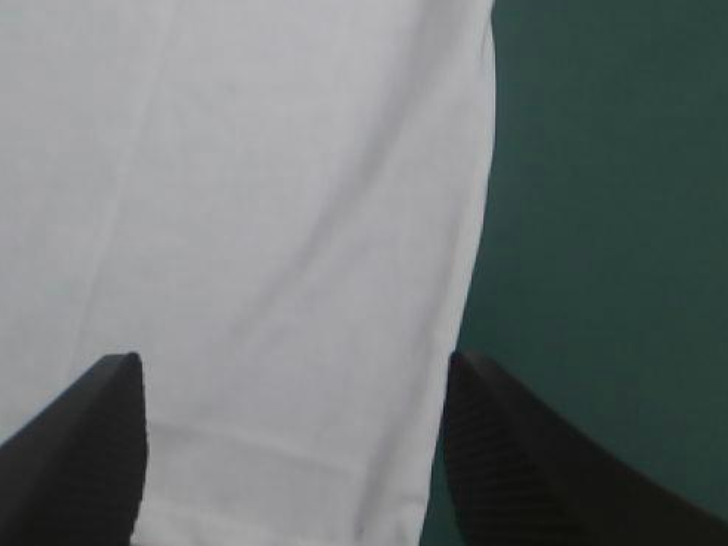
Along the tool axis, the T-shirt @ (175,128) sits beyond the tool tip by 0.221 m.
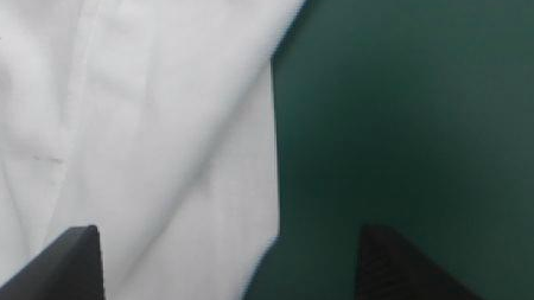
Along the tool axis, the T-shirt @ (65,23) sits beyond the tool tip by 0.114 m.
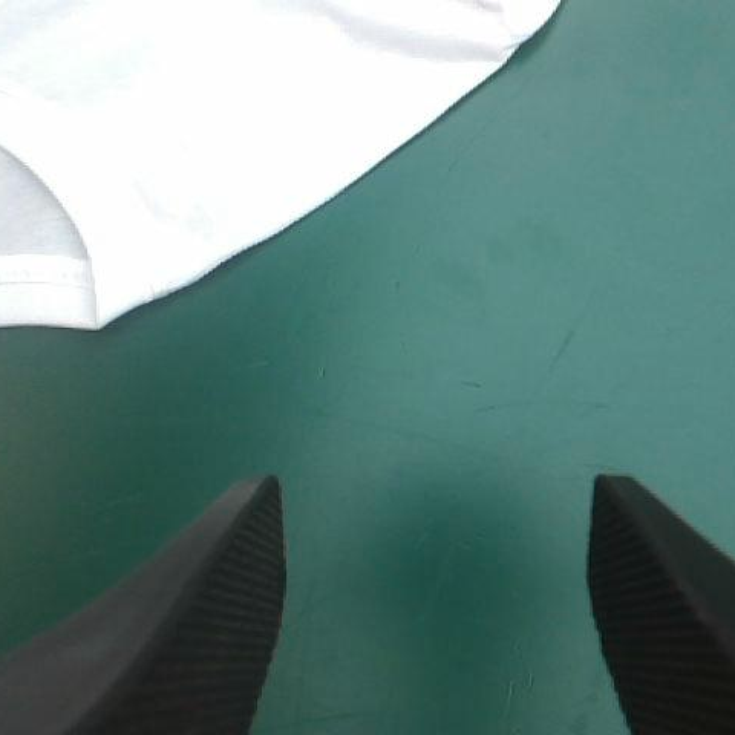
Along the tool axis, the T-shirt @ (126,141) sits beyond the tool tip by 0.208 m.
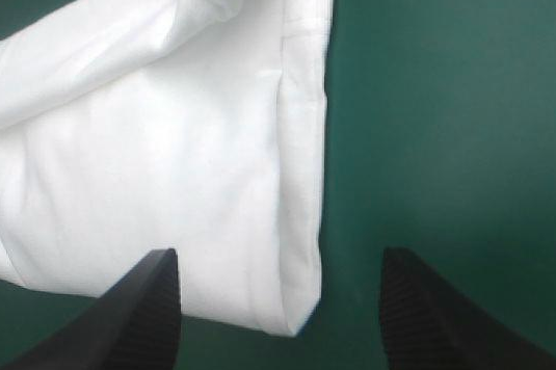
Along the tool axis, the cloth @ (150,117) sits beyond the tool tip by 0.107 m.
